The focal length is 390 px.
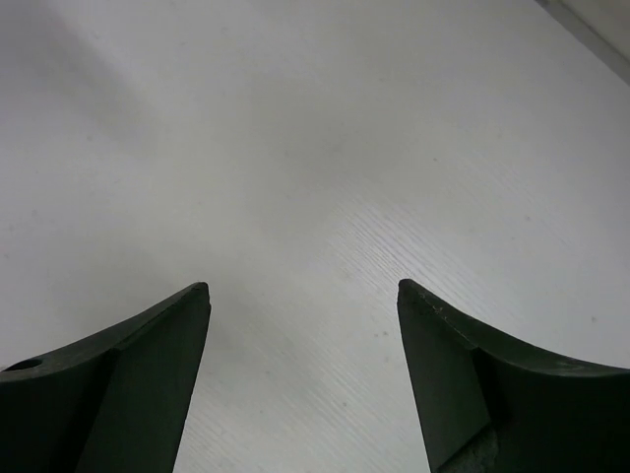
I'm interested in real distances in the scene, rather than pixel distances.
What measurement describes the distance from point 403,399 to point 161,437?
0.715ft

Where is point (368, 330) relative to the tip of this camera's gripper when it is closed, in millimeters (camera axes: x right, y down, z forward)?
(43, 48, 137)

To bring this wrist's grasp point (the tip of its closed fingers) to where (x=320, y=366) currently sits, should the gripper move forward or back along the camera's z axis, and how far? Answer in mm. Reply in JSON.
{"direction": "forward", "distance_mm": 132}

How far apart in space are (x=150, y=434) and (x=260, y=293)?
188 millimetres

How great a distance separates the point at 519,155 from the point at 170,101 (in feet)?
0.899

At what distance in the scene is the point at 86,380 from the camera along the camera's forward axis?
7.0cm

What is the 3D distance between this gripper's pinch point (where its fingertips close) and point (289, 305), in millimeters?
139

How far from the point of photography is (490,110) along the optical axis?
12.13 inches

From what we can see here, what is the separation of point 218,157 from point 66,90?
0.410ft

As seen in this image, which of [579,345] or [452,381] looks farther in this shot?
[579,345]

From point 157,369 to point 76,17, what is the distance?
316 mm

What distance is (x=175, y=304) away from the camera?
4.58 inches

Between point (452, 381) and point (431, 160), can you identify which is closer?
point (452, 381)

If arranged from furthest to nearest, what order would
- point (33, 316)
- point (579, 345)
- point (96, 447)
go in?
point (579, 345), point (33, 316), point (96, 447)

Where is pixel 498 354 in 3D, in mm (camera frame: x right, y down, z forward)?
(36, 23, 77)

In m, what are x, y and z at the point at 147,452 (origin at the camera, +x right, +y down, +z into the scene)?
(-0.041, 0.052, 0.094)

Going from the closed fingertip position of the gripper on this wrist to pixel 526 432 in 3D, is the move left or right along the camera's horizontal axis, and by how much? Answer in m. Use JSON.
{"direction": "right", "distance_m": 0.038}

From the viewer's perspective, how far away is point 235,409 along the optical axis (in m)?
0.275

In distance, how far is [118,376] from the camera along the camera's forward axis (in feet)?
0.264

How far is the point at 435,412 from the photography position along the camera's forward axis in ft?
0.338

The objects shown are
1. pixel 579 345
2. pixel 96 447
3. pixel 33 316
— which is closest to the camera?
pixel 96 447

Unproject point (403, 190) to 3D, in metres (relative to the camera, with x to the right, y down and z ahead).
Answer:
(0.066, -0.037, 0.297)

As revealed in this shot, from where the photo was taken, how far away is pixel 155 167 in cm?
28.8

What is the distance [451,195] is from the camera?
29.9cm

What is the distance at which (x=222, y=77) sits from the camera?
11.70 inches

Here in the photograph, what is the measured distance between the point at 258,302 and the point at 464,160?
19.2cm
